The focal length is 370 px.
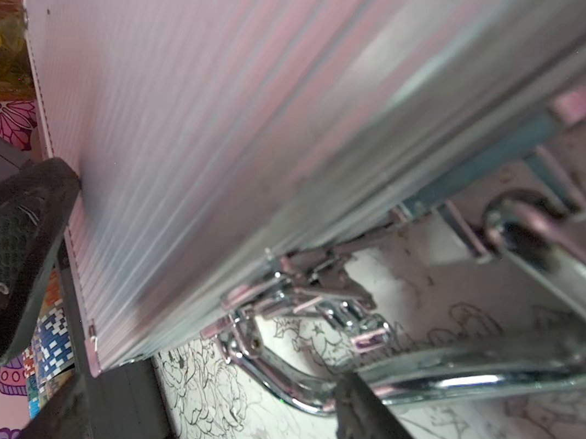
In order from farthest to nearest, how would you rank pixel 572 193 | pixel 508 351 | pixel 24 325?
pixel 24 325, pixel 508 351, pixel 572 193

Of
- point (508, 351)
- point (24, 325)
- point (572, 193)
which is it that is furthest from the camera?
point (24, 325)

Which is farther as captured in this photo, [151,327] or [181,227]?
[151,327]

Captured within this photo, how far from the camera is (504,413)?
0.345 feet

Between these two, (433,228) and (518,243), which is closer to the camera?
(518,243)

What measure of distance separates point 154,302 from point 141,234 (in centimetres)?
1.7

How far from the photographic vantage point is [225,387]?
7.73 inches

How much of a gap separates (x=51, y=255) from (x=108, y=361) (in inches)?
1.83

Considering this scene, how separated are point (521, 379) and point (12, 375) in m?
0.67

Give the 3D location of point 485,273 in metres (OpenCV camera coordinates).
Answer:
(0.044, 0.011, 0.102)

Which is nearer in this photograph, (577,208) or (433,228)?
(577,208)

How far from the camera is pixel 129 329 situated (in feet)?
0.35

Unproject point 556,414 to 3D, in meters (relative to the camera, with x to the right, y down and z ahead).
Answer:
(0.054, 0.038, 0.098)

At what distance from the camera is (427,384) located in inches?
4.36

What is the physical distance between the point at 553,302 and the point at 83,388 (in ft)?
0.36

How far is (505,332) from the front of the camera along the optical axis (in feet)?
0.33

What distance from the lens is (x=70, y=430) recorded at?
0.260ft

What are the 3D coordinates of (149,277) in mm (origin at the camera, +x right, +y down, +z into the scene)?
(-38, 14, 94)

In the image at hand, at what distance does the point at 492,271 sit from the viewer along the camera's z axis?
0.332 feet

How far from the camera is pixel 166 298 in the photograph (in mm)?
88

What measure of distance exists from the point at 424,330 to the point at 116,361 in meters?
0.10

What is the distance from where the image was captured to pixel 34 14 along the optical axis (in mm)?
165
